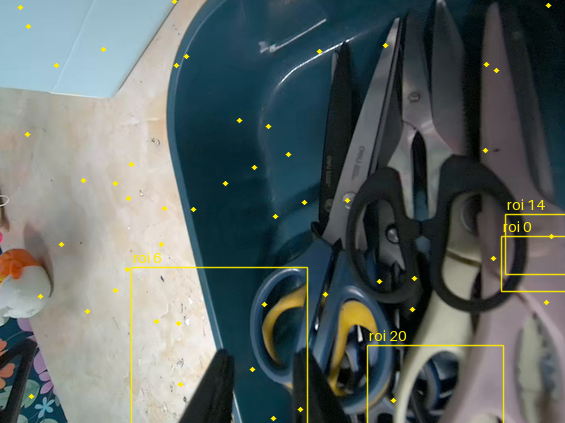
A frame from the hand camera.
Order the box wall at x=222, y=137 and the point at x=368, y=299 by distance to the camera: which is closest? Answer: the point at x=368, y=299
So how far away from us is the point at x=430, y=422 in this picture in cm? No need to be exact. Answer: 12cm
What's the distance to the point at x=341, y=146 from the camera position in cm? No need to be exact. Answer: 14cm
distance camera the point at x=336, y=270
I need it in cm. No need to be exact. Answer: 13cm
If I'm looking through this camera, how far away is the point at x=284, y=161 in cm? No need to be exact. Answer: 17cm
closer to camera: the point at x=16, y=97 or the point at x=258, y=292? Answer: the point at x=258, y=292
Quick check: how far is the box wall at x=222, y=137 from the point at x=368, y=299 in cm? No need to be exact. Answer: 10cm
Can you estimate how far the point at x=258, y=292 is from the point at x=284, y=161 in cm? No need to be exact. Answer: 7cm
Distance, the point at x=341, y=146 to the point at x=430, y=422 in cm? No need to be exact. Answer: 12cm
